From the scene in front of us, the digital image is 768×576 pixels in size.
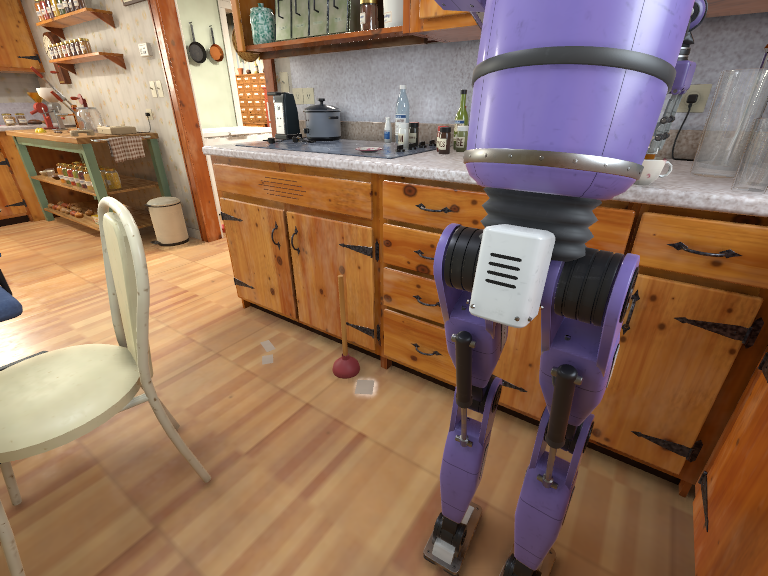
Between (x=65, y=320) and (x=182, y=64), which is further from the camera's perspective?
(x=182, y=64)

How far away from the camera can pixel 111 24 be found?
2964 mm

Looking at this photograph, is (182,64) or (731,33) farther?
(182,64)

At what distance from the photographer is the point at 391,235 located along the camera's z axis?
139.7 centimetres

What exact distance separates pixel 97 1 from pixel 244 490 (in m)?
3.87

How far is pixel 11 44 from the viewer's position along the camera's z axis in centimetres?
372.9

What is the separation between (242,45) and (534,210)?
6.552ft

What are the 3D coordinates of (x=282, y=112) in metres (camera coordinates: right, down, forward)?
(-0.552, -0.954, 2.073)

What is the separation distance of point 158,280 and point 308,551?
2.23 meters

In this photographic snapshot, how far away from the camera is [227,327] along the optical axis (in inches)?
81.70

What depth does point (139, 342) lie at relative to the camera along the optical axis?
36.61 inches

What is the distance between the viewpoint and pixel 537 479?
806 millimetres

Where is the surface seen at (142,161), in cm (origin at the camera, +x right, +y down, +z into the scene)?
(-222.9, -116.7, 351.9)

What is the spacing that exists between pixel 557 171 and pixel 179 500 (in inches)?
53.53

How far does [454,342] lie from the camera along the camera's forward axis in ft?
2.39

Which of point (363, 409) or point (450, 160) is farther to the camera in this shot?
point (363, 409)

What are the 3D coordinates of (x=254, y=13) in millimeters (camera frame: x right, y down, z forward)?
(-617, -1307, 1816)

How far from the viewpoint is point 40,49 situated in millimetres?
3875

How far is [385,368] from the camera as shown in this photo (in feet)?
5.71

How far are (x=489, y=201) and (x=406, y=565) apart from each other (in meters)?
0.98

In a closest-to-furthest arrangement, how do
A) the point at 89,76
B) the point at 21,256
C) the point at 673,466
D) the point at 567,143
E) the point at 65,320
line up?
the point at 567,143
the point at 673,466
the point at 65,320
the point at 21,256
the point at 89,76

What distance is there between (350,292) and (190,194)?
236.0cm

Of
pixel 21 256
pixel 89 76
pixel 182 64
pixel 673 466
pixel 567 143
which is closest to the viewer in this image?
pixel 567 143
